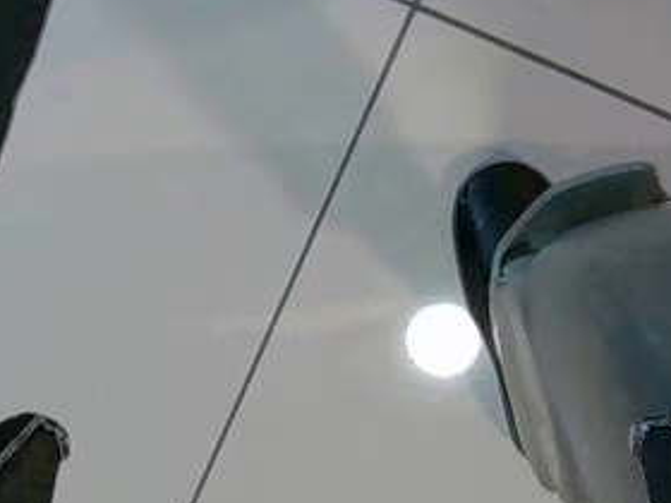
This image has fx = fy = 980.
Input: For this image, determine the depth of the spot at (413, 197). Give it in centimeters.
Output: 62.8cm
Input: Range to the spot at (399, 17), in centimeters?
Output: 61.6cm
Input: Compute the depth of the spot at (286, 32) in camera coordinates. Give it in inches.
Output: 24.5in
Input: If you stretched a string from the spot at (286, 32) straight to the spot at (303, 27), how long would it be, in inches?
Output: 0.4in
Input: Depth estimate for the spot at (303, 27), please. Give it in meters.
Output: 0.622m
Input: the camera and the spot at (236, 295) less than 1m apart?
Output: Yes
